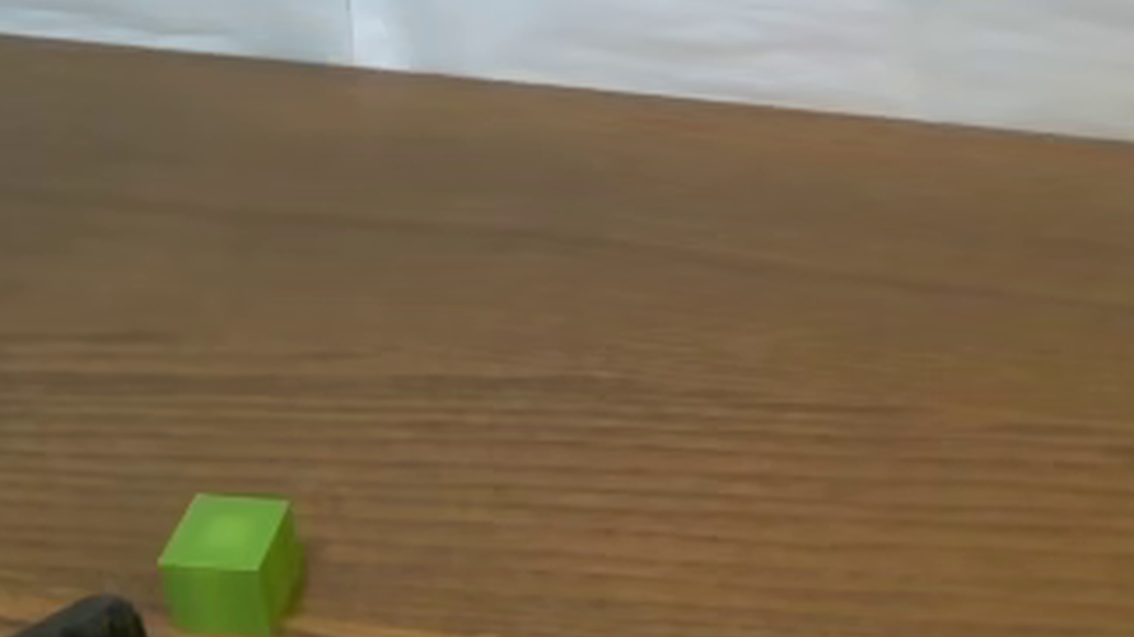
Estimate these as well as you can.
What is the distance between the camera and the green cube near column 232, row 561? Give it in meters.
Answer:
0.30 m
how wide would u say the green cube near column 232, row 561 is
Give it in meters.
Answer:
0.04 m
